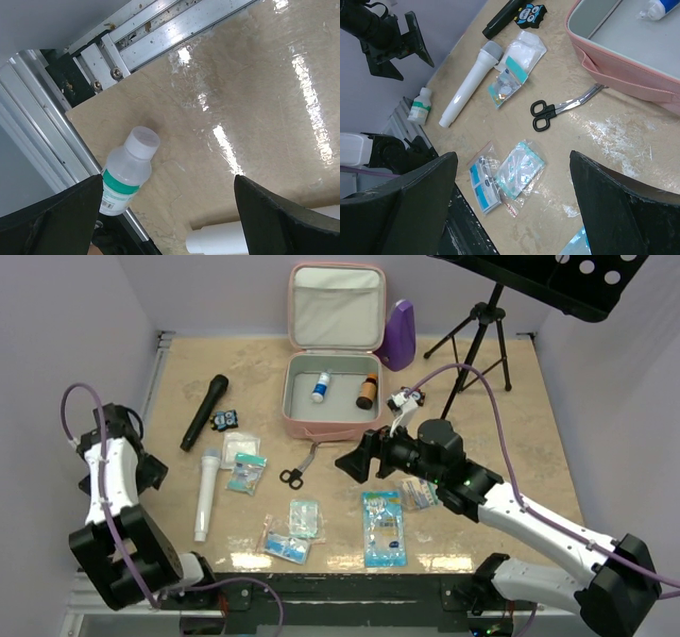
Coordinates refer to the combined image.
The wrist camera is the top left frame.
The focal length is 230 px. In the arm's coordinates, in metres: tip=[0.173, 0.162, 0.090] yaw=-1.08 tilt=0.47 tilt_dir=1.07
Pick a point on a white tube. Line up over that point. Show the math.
White tube: pixel (223, 240)
Where the gripper would land: (193, 130)
Error right in the picture ≈ 0.042 m
Error up in the picture ≈ -0.109 m
Picture right, in the arm's axes = (cos(yaw), sin(yaw)) = (cos(-1.08), sin(-1.08)) = (0.471, -0.882)
Picture up, in the arm's axes = (-sin(yaw), cos(yaw)) = (0.882, 0.471)
Move = error right × picture right + error up × picture up = 0.042 × (0.471, -0.882) + (-0.109) × (0.882, 0.471) = (-0.076, -0.088) m
Target = tip + move = (0.173, 0.162) + (-0.076, -0.088) = (0.097, 0.074) m
Distance to move = √((-0.076)² + (-0.088)²) = 0.116 m
Lined up to begin with (within 0.02 m)? 0.116 ≥ 0.02, so no
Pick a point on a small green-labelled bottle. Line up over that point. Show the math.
Small green-labelled bottle: pixel (128, 170)
Where the gripper would land: (193, 130)
Error right in the picture ≈ -0.051 m
Error up in the picture ≈ -0.029 m
Picture right, in the arm's axes = (cos(yaw), sin(yaw)) = (cos(-1.08), sin(-1.08)) = (0.471, -0.882)
Picture up, in the arm's axes = (-sin(yaw), cos(yaw)) = (0.882, 0.471)
Move = error right × picture right + error up × picture up = -0.051 × (0.471, -0.882) + (-0.029) × (0.882, 0.471) = (-0.050, 0.031) m
Target = tip + move = (0.173, 0.162) + (-0.050, 0.031) = (0.123, 0.193) m
Distance to move = √((-0.050)² + 0.031²) = 0.059 m
Lined up to begin with (within 0.02 m)? 0.059 ≥ 0.02, so no
